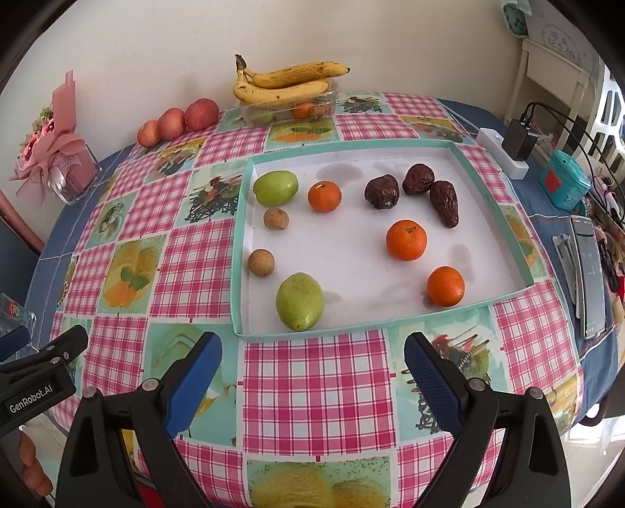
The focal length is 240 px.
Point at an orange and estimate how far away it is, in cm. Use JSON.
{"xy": [406, 238], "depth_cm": 19.7}
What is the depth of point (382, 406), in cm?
16.1
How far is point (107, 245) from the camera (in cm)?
28.7
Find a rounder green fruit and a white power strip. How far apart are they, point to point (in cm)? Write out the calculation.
Rounder green fruit: pixel (274, 187), depth ≈ 24.3 cm
White power strip: pixel (489, 138), depth ≈ 29.0 cm
Offset in the image plane ≈ 38.2 cm
Depth offset = 29.0 - 24.3 = 4.7 cm
Total distance = √(offset in the image plane² + depth offset²) = √(38.2² + 4.7²) = 38.5 cm
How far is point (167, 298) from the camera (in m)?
0.231
